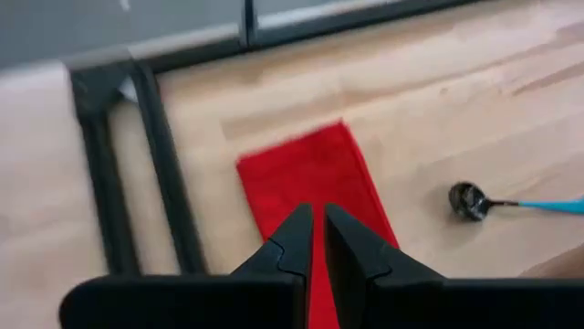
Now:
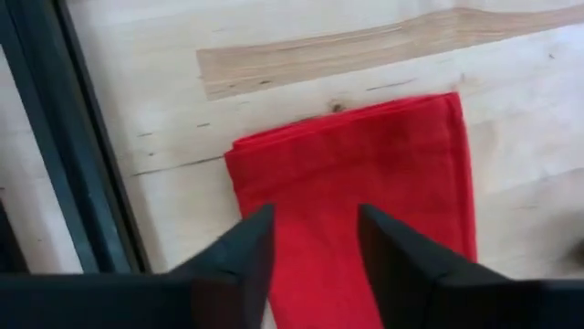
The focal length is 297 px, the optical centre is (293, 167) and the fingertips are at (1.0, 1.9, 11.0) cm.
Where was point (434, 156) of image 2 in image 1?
[342, 155]
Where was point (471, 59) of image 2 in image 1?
[356, 112]
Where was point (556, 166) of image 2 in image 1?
[424, 160]
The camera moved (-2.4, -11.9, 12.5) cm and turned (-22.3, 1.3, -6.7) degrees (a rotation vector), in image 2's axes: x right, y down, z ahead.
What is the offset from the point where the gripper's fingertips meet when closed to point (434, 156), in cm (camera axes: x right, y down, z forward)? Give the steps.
In image 1: (342, 155)
Lens distortion: small
With the camera's turn undone = (342, 155) rotated by (22.3, -1.3, 6.7) degrees = (348, 38)
Shift in y = 38 − 156 = -118 px
Pixels from centre = 38 − 167 = -129 px
Depth = (focal length × move down − pixels from centre × move ahead) ÷ shift = (297 × (-11.9) − (-129) × 12.5) ÷ (-118) = (-3534.3 − (-1612.5)) ÷ (-118) = -1921.8 ÷ (-118) = 16.3 cm
Right of the camera = (x − centre x) × depth ÷ focal length = (434 − 293) × 16.3 ÷ 297 = 7.7 cm
Down from the camera = (y − centre y) × depth ÷ focal length = (156 − 167) × 16.3 ÷ 297 = -0.6 cm
Offset = (right, down, depth) − fingertips = (7.7, -0.6, 16.3) − (1.0, 1.9, 11.0) = (6.7, -2.5, 5.3) cm
If I closed now, would that point be between the fingertips? no
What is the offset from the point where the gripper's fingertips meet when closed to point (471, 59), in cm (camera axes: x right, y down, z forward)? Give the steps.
In image 1: (356, 112)
Lens distortion: small
With the camera's turn undone = (356, 112) rotated by (22.3, -1.3, 6.7) degrees = (373, -14)
Shift in x = 373 − 471 = -98 px
Pixels from centre = 373 − 293 = 80 px
Depth = (focal length × move right − pixels from centre × move ahead) ÷ shift = (297 × (-2.4) − 80 × 12.5) ÷ (-98) = (-712.8 − 1000) ÷ (-98) = -1712.8 ÷ (-98) = 17.5 cm
Right of the camera = (x − centre x) × depth ÷ focal length = (471 − 293) × 17.5 ÷ 297 = 10.5 cm
Down from the camera = (y − centre y) × depth ÷ focal length = (59 − 167) × 17.5 ÷ 297 = -6.4 cm
Offset = (right, down, depth) − fingertips = (10.5, -6.4, 17.5) − (1.0, 1.9, 11.0) = (9.5, -8.3, 6.5) cm
If I closed now, would that point be between the fingertips? no
